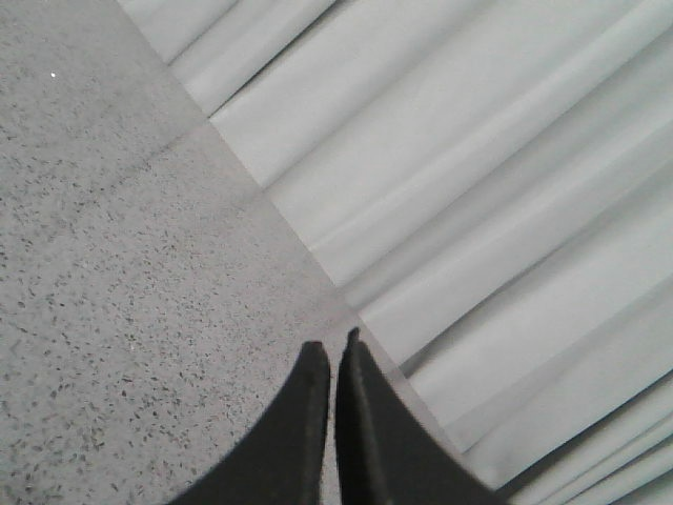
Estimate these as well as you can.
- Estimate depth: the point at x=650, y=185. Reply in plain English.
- It's about 63.3 cm away.
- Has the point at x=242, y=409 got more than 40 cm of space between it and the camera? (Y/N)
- N
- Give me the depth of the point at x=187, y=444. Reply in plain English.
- Roughly 23.1 cm from the viewpoint.
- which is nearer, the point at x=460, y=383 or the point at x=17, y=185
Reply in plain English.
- The point at x=17, y=185 is in front.
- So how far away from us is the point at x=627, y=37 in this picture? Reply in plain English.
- It's roughly 55.8 cm from the lens.
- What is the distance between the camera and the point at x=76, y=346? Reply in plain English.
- Depth: 20.9 cm.
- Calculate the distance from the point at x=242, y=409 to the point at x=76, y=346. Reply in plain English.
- Best guess: 10.7 cm.
